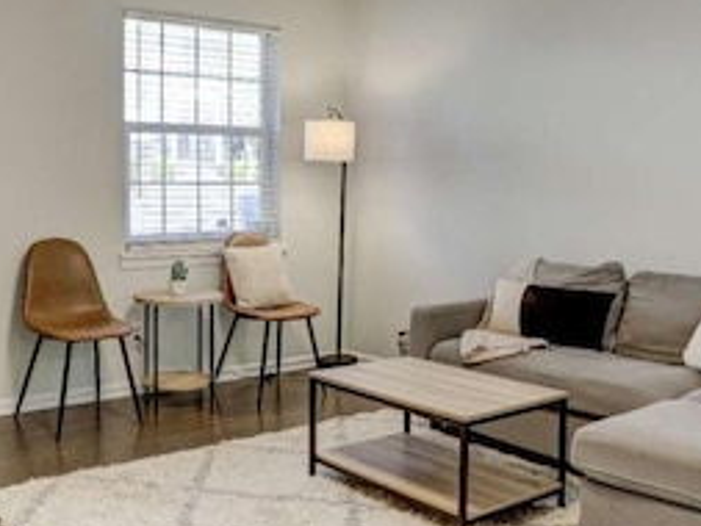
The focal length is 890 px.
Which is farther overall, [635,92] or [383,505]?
[635,92]

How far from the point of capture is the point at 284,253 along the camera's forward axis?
5076 mm

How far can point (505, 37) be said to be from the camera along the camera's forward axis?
4.59m

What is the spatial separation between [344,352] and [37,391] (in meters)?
1.95

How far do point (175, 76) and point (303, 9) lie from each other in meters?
0.98

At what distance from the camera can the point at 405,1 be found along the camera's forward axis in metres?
5.11

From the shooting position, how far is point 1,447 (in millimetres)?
3839

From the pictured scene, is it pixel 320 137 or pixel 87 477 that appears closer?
pixel 87 477

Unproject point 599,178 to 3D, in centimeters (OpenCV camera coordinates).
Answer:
(118, -41, 424)

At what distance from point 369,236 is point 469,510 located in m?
2.77

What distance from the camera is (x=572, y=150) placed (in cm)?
434

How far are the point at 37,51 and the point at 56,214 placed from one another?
2.69ft

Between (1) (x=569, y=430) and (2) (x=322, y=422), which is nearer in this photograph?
(1) (x=569, y=430)

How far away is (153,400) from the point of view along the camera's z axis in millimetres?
4558

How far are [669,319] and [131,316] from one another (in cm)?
268

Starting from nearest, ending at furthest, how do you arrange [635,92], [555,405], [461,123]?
[555,405]
[635,92]
[461,123]

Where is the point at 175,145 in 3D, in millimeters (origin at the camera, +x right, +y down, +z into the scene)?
(-975, -661, 4869)

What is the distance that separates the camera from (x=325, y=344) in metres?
5.58

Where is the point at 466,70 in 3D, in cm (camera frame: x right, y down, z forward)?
(63, -106, 481)

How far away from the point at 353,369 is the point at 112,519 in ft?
3.38

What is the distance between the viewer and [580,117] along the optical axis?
4.29 metres

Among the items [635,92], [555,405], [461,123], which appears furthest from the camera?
[461,123]

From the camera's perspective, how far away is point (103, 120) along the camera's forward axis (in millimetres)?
4547
